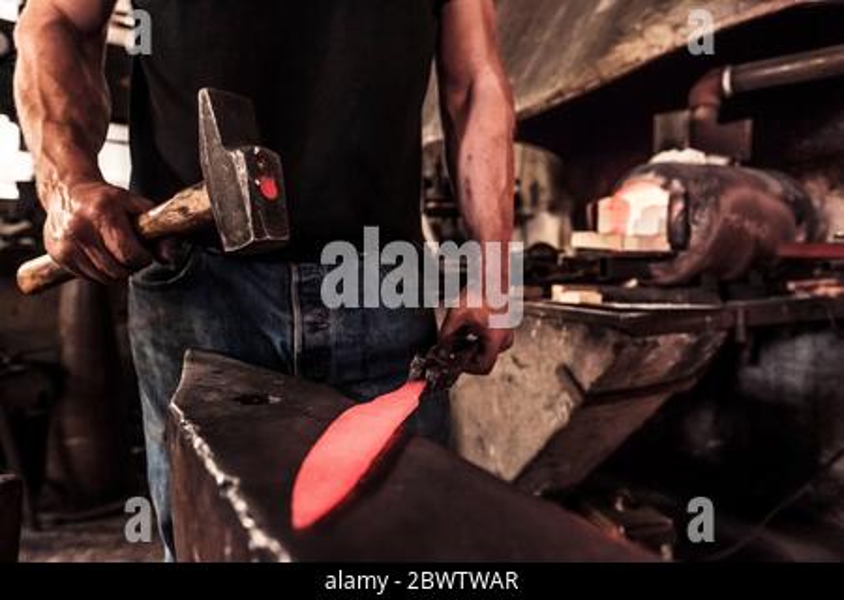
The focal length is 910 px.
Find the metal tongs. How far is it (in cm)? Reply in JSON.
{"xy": [445, 362], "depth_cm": 114.8}
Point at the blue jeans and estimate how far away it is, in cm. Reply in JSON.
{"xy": [265, 340], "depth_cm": 119.9}
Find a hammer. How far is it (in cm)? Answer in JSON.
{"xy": [214, 199], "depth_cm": 105.4}
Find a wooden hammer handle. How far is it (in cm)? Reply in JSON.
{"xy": [147, 227], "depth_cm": 107.1}
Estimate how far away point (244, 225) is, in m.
1.029
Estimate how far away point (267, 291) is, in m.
1.195
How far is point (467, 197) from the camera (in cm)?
145.5
